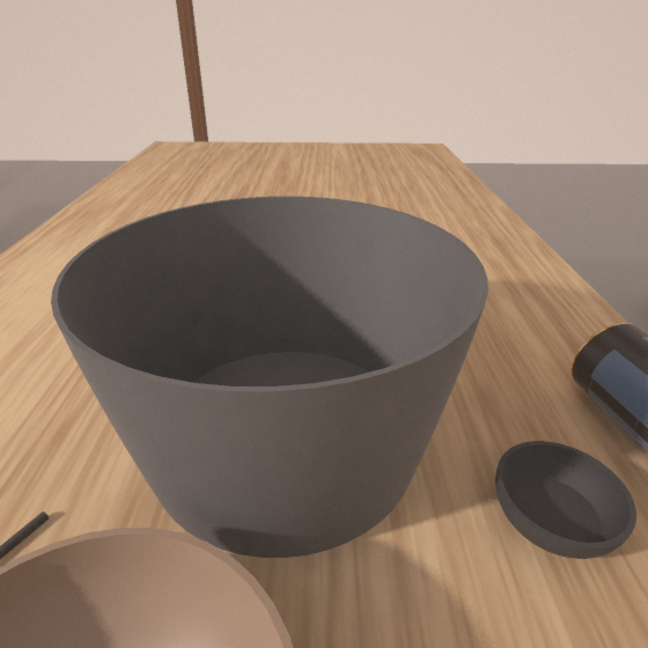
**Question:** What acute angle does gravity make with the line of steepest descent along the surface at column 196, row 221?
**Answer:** 6°

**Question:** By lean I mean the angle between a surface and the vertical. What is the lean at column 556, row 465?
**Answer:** 26°

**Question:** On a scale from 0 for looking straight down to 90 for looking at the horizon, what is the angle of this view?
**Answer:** 58°

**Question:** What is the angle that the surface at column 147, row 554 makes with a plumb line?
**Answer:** 18°

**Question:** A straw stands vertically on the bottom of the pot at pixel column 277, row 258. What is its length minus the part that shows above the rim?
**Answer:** 0.111 m

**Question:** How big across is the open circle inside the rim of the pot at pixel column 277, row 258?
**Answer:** 0.190 m

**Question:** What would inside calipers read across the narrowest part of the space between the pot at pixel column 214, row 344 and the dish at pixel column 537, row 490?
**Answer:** 0.036 m

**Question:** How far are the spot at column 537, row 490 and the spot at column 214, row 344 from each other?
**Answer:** 0.217 m

